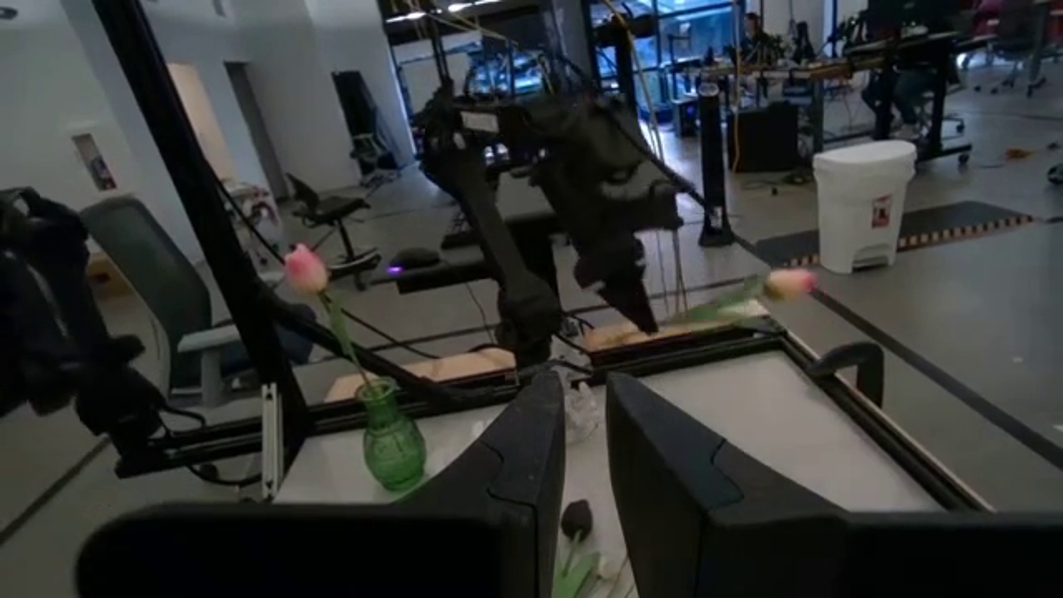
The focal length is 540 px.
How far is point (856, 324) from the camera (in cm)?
242.8
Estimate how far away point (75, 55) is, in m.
4.074
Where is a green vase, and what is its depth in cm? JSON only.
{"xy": [392, 441], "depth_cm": 63.7}
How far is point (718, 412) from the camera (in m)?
0.693
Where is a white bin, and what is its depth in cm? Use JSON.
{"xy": [866, 173], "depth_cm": 262.7}
